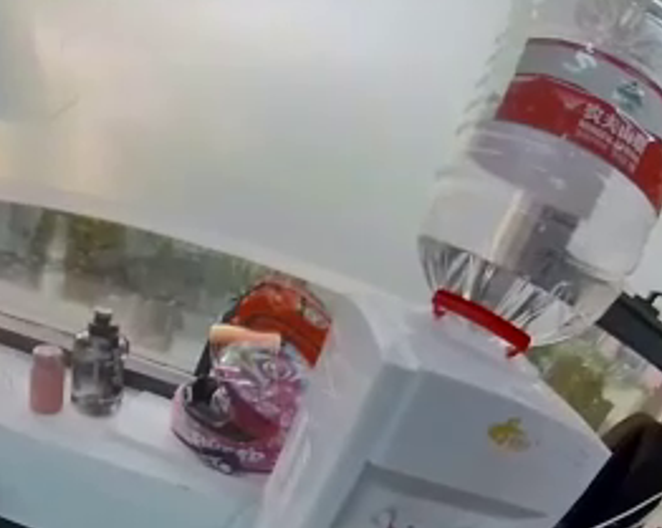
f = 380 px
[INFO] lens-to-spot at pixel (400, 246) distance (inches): 37
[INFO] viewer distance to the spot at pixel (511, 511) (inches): 14
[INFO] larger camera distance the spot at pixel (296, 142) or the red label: spot at pixel (296, 142)
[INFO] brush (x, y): Not visible.
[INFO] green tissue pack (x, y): Not in view.
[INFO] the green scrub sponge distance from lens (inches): No green scrub sponge visible.
